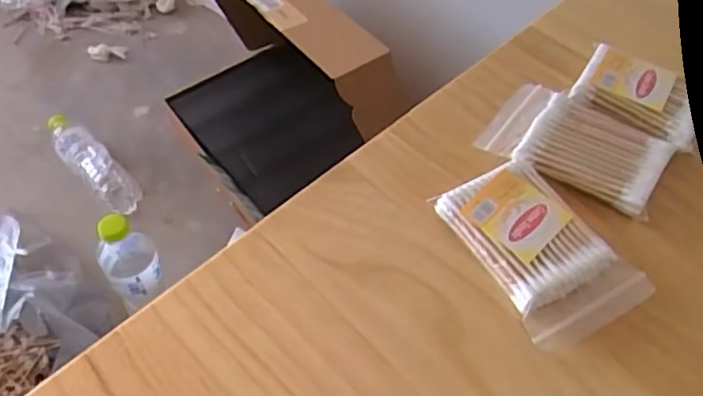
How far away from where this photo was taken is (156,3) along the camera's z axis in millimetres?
1222

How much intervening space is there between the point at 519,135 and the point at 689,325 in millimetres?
127

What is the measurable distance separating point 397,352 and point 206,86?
80.8 centimetres

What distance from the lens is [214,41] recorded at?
3.914 ft

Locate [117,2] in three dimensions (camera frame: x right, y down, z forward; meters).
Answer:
(-0.458, -0.382, 1.224)

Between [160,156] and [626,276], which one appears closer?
[626,276]

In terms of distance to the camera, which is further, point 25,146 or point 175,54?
point 175,54

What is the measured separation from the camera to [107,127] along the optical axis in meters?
1.092

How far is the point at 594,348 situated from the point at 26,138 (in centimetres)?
103.7

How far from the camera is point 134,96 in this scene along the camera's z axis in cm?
113.0

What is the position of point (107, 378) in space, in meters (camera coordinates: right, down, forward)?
(-0.108, 0.080, 0.276)

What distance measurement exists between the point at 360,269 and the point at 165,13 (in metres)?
1.062

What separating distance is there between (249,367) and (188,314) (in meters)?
0.040

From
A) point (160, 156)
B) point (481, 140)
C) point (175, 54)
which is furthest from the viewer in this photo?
point (175, 54)

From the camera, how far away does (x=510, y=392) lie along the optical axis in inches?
10.72

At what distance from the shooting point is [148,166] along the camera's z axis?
1.033m

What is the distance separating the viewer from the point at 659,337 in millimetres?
286

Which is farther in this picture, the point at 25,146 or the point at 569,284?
the point at 25,146

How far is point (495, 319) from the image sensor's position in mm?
293

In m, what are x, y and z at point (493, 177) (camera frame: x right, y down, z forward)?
(0.073, -0.010, 0.322)

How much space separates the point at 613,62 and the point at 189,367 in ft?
0.958

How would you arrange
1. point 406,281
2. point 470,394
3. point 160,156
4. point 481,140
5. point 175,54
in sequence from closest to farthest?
point 470,394, point 406,281, point 481,140, point 160,156, point 175,54

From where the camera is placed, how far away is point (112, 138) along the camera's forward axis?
1079 millimetres
